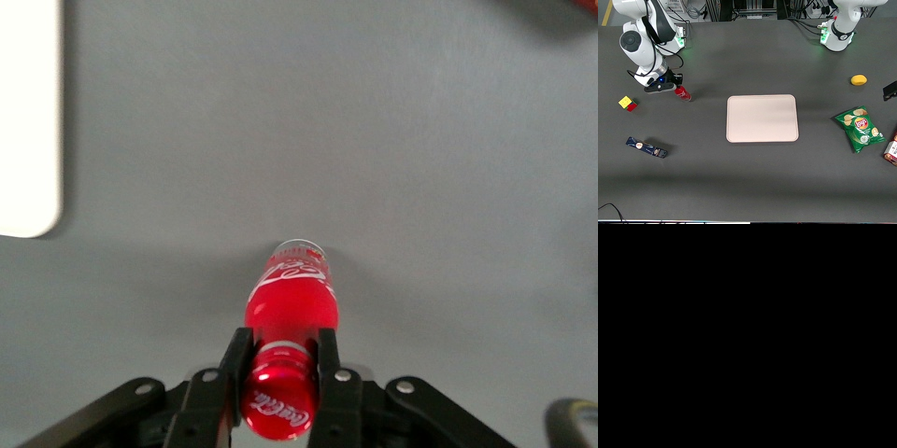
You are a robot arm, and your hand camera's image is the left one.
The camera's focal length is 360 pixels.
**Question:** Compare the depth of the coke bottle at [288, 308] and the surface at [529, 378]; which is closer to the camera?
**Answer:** the coke bottle at [288, 308]

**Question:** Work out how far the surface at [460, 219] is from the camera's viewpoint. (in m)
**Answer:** 0.337 m

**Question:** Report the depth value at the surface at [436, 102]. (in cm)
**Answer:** 31.9 cm

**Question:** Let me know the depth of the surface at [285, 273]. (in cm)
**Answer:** 22.1 cm

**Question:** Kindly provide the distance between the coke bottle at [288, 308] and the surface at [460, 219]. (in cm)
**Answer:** 22.1 cm

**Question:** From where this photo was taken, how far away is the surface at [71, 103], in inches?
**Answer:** 12.6 in

